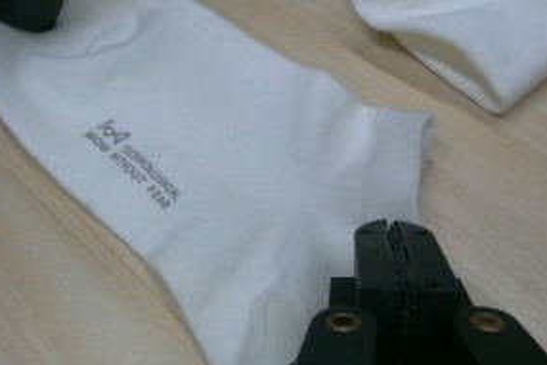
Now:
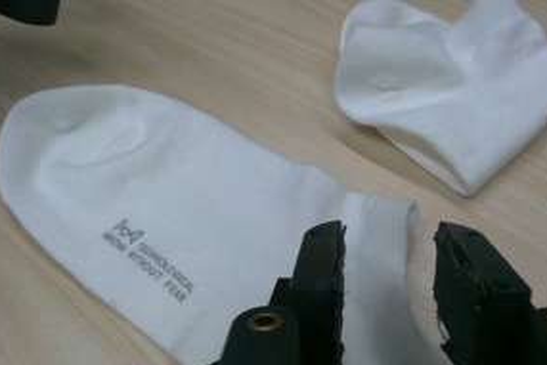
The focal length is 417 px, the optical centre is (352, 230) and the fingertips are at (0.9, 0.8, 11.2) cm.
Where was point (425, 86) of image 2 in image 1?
out of view
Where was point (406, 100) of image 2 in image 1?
[433, 5]
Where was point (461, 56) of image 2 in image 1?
out of view
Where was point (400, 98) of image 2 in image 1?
[426, 3]
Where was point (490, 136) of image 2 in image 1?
[529, 45]
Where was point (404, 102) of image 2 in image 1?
[431, 6]
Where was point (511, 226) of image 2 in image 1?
out of view
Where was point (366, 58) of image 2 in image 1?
out of view
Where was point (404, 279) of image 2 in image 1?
[417, 198]
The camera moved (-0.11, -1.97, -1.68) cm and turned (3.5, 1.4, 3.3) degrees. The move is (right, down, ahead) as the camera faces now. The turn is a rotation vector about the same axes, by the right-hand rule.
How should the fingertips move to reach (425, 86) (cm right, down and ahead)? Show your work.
Same point in image 1: out of view, so can't triangulate
Estimated depth ≈ 16.7 cm
Right of the camera = (x − centre x) × depth / focal length = (425 − 352) × 16.7 / 417 = 2.9 cm
Down from the camera = (y − centre y) × depth / focal length = (86 − 230) × 16.7 / 417 = -5.8 cm
Offset = (right, down, depth) − fingertips = (2.9, -5.8, 16.7) − (0.9, 0.8, 11.2) = (2.0, -6.6, 5.5) cm
Between the fingers? no
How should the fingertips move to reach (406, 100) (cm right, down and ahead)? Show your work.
Same point in image 1: (433, 5)
Lens distortion: small
With the camera's turn undone = (433, 5) rotated by (-3.5, -1.4, -3.3) degrees = (408, 34)
Disparity in y = 34 − 100 = -66 px
Pixels from centre = 34 − 230 = -196 px
Depth = (focal length × move down − pixels from centre × move ahead) / disparity = (417 × (-1.97) − (-196) × (-1.68)) / (-66) = (-821.49 − 329.28) / (-66) = -1150.77 / (-66) = 17.4 cm
Right of the camera = (x − centre x) × depth / focal length = (406 − 352) × 17.4 / 417 = 2.3 cm
Down from the camera = (y − centre y) × depth / focal length = (100 − 230) × 17.4 / 417 = -5.4 cm
Offset = (right, down, depth) − fingertips = (2.3, -5.4, 17.4) − (0.9, 0.8, 11.2) = (1.4, -6.2, 6.2) cm
Between the fingers? no
